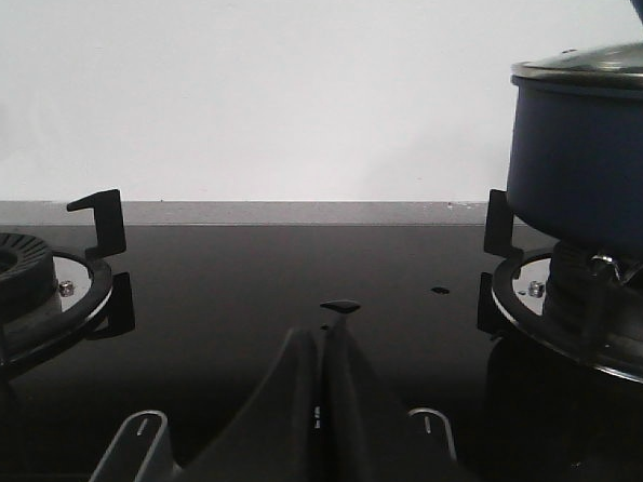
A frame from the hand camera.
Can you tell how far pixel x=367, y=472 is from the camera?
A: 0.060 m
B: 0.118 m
A
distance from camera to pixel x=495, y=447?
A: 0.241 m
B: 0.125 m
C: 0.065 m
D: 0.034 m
A
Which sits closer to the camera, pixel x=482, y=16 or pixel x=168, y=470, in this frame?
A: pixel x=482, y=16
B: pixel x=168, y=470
B
